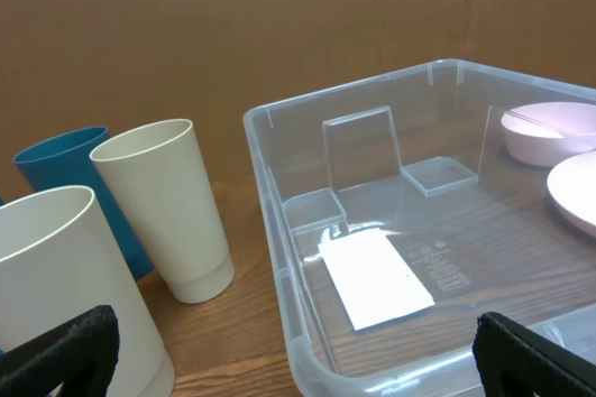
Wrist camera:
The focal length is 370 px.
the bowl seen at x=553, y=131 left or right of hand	Right.
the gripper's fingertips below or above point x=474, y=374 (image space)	Above.
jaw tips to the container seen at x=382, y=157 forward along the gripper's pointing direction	373 mm.
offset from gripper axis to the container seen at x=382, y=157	Right: 105 mm / down: 90 mm.
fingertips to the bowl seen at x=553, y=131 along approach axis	233 mm.
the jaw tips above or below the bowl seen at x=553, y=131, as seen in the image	Below.
